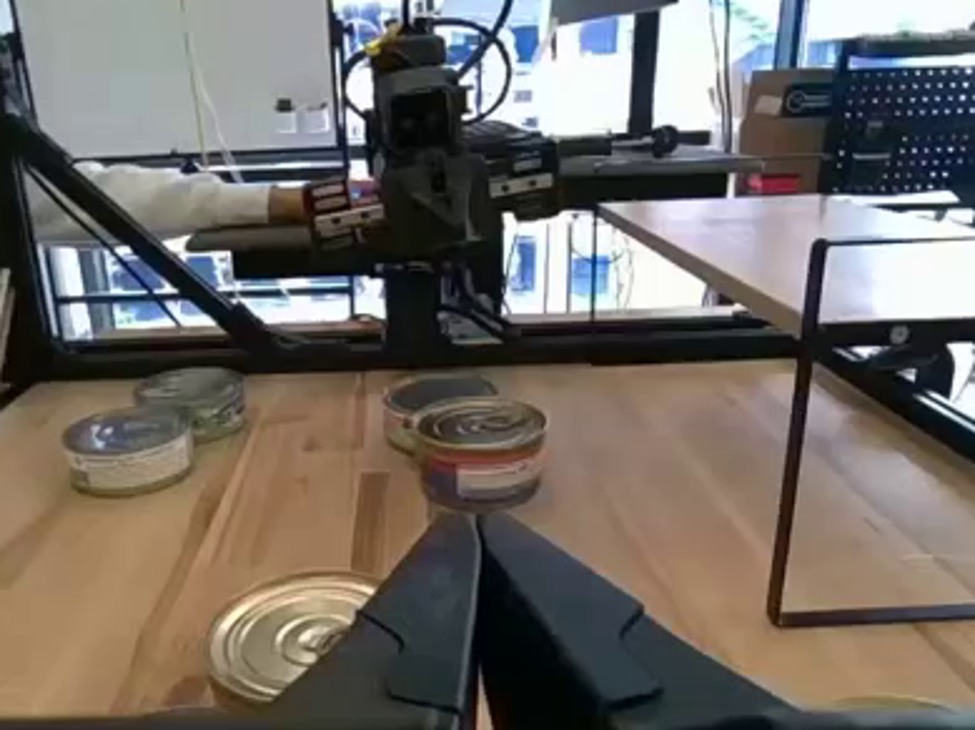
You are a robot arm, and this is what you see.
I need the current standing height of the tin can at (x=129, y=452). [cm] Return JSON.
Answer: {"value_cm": 3}
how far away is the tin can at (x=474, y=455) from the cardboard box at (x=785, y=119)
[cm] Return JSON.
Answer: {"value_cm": 198}
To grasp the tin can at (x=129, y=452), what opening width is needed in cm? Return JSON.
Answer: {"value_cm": 8}
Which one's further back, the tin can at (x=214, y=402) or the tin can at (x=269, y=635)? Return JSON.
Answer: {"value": "tin can at (x=214, y=402)"}
